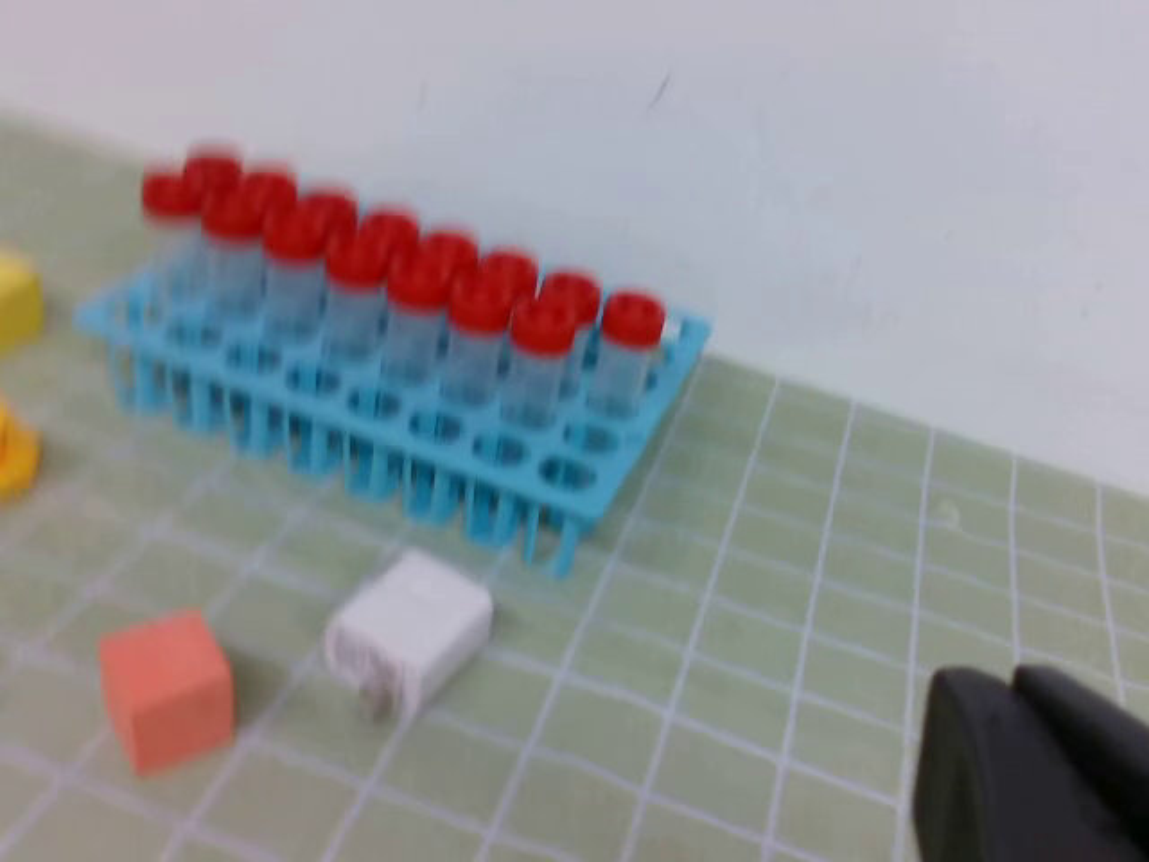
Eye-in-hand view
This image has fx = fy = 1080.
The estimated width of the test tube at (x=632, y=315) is 2.6 centimeters.
